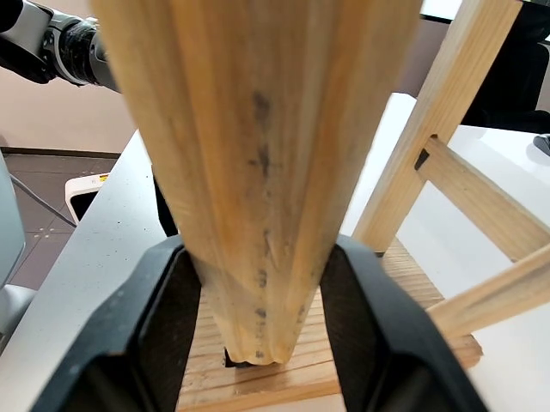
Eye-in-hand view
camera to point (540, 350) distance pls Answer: 225 millimeters.
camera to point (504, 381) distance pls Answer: 203 millimeters.
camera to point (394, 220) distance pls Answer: 239 millimeters.
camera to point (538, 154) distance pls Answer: 569 millimeters.
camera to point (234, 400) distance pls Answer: 155 millimeters.
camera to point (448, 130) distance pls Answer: 194 millimeters.
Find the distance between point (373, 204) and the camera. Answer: 239 millimeters.
